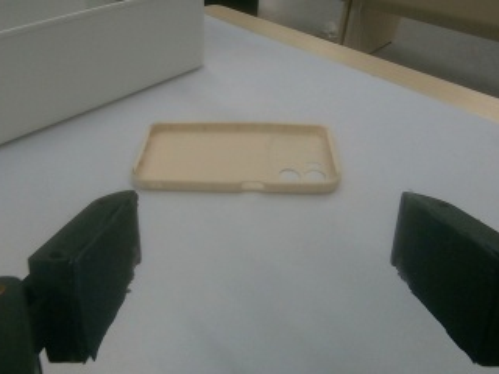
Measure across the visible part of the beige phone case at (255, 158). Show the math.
Real size ≈ 17.0 cm
Edge pixels: (139, 158), (336, 158)
Size in the image = 336 − 139 = 197 px
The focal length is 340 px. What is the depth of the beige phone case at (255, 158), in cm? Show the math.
Distance = focal length × real size ÷ size in the image = 340 × 17.0 ÷ 197 = 29.3 cm
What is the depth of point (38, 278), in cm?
6.5
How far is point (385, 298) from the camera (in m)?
0.203
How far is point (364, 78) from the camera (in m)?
0.396
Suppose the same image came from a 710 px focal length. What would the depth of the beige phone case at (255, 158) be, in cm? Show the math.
Distance = focal length × real size ÷ size in the image = 710 × 17.0 ÷ 197 = 61.3 cm
